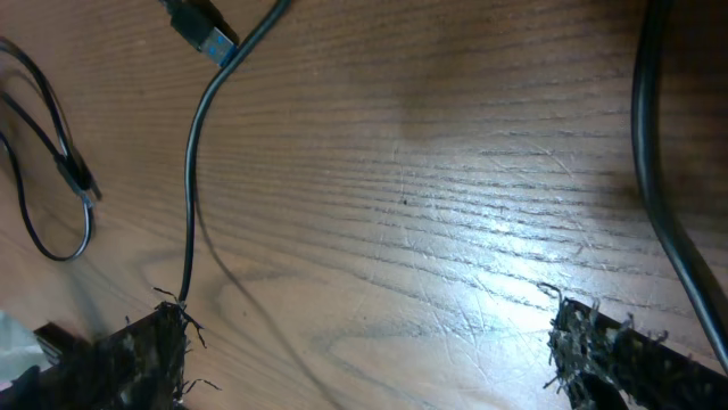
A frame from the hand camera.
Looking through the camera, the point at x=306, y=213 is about 6.9 in away.
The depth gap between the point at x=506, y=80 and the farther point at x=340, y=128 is 1.5 in.
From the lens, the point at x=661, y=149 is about 3.8 in away.
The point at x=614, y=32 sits 3.7 in from the camera.
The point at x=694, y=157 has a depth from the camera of 3.7 in.
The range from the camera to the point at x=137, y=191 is 10.1 in.
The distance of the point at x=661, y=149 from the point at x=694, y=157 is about 0.3 in.
